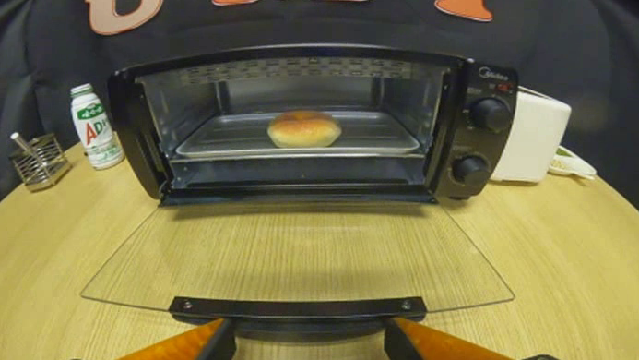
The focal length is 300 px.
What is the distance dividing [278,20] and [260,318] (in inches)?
27.26

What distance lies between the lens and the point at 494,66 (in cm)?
20.7

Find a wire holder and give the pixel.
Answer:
(40,161)

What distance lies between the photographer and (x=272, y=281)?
0.234 m

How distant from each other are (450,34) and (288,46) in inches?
24.37

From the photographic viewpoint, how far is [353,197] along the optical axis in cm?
29.7

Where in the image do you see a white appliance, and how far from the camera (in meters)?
(536,137), 0.316 meters

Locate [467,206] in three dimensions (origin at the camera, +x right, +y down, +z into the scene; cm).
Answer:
(17.5, 3.0, 32.4)

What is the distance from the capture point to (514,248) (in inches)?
10.15

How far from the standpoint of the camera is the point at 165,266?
9.71 inches

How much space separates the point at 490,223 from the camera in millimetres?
295

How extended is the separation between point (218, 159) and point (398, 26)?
23.19 inches

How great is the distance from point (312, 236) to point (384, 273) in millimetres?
81

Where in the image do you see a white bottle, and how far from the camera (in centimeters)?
(95,127), 38.8 centimeters

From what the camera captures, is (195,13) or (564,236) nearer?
(564,236)

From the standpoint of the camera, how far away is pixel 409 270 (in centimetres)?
24.1

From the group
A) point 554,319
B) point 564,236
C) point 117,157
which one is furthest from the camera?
point 117,157

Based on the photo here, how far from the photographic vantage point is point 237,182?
0.310 meters

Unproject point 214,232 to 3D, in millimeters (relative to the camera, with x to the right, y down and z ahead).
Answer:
(-108, 59, 291)

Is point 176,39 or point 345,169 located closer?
point 345,169
